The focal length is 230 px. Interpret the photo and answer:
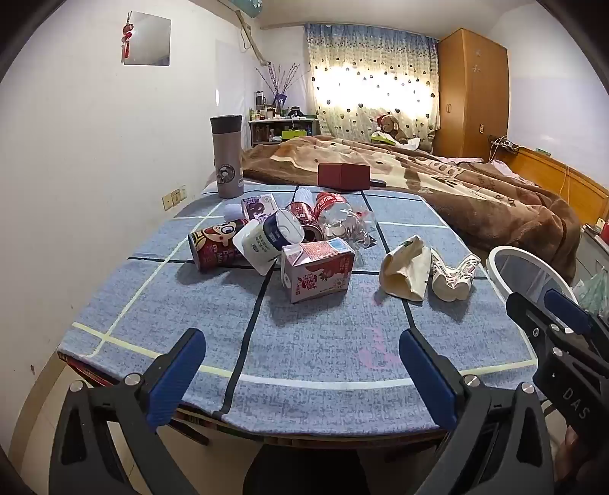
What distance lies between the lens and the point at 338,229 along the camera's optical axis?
0.307m

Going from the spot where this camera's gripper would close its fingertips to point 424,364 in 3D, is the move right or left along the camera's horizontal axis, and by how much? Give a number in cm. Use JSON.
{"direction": "right", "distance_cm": 4.9}

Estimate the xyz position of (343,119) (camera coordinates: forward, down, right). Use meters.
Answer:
(2.324, -1.654, 0.481)

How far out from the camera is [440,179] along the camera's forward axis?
2.994ft

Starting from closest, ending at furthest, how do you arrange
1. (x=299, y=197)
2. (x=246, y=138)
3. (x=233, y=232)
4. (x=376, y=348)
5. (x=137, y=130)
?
(x=376, y=348), (x=233, y=232), (x=299, y=197), (x=137, y=130), (x=246, y=138)

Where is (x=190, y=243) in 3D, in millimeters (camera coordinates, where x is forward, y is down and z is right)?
(272, -24, -140)

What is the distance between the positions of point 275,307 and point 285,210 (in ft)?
0.369

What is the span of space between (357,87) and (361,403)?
114.86 inches

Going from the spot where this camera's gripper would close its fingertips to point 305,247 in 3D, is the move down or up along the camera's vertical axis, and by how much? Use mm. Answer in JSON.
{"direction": "up", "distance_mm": 51}

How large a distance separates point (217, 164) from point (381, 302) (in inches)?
17.86

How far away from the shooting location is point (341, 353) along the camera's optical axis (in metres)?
0.192

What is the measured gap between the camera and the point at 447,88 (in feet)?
5.254

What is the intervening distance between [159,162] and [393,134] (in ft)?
7.608

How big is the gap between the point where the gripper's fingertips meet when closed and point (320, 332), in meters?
0.090

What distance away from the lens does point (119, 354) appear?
17.1 centimetres

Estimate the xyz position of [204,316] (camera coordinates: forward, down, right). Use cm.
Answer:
(22.5, 5.6, -10.0)

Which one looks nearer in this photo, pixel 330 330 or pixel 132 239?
pixel 330 330

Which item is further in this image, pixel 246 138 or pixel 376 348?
pixel 246 138

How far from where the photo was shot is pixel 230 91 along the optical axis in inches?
65.08

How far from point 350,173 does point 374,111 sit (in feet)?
7.879

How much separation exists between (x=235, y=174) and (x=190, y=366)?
0.495 m

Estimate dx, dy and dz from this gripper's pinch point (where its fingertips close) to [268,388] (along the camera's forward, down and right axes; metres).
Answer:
(0.033, 0.063, -0.026)

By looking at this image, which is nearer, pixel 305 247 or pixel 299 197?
pixel 305 247

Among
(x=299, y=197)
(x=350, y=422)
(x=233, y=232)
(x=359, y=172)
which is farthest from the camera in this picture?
(x=359, y=172)

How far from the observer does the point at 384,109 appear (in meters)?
2.172

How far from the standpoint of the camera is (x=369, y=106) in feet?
7.215

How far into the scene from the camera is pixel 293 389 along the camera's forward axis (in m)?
0.163
